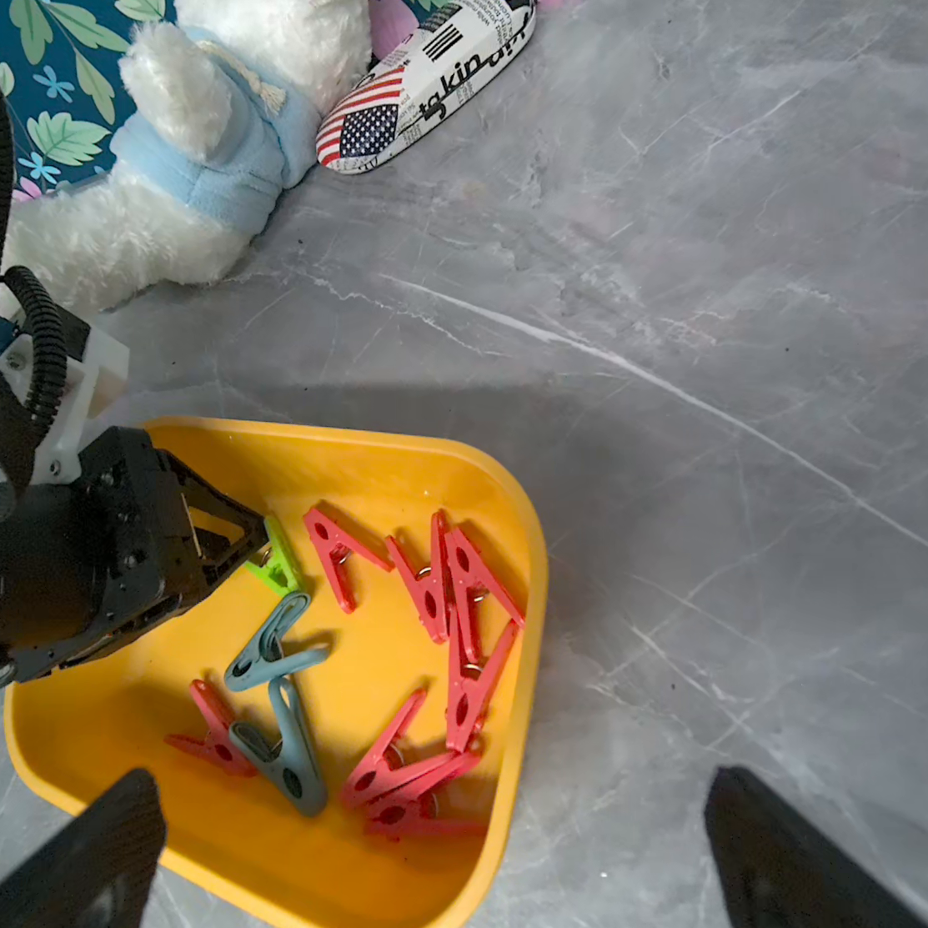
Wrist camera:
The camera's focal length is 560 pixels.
- If the green clothespin @ 282,569 slid a bit leftward in the camera's view, would the room between it and the gripper become larger or smaller?
= larger
- If the arm slides the white teddy bear @ 203,166 to the left in the image, does that move it away from or toward the flag-printed pouch @ 428,87?
= away from
- Counting items across the picture from one side, which side, right or left, should you count from for the flag-printed pouch @ 428,87 to be counted before the white teddy bear @ 203,166?
= right
- If the screen darkens row by row starting at the top, which of the flag-printed pouch @ 428,87 or the green clothespin @ 282,569 goes dark first?
= the flag-printed pouch
- Quick one, camera's view: which side of the green clothespin @ 282,569 is closer to the gripper, right or left?
= right
